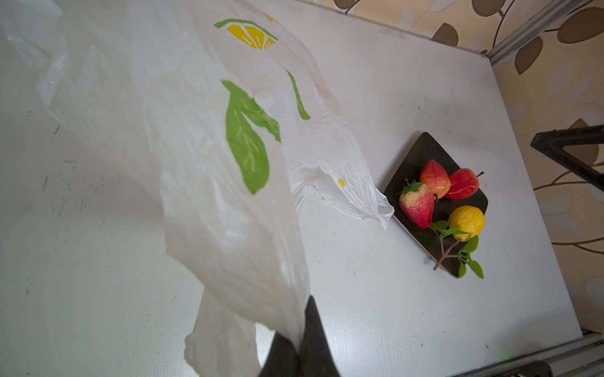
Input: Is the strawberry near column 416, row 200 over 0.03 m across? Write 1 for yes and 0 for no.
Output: 1
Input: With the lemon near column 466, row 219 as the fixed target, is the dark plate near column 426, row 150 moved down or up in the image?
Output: down
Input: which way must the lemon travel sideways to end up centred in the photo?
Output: left
